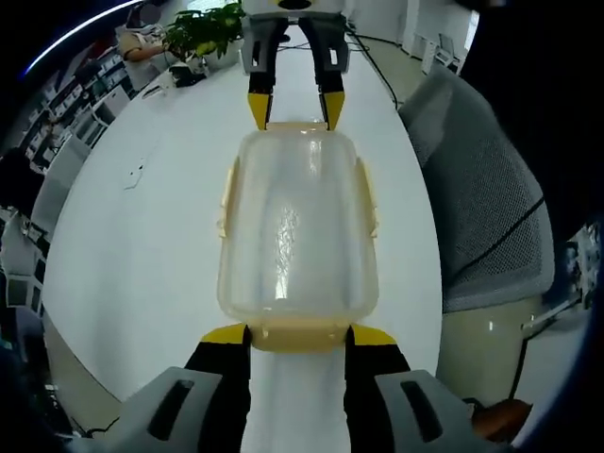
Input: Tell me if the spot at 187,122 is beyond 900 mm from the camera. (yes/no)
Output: no
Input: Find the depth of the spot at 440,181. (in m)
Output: 0.302 m
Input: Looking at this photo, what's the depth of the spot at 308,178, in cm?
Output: 19.4 cm
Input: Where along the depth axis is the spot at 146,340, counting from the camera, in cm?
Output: 20.2 cm
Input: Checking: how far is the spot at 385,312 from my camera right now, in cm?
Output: 21.2 cm
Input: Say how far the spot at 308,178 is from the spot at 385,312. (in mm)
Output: 179 mm
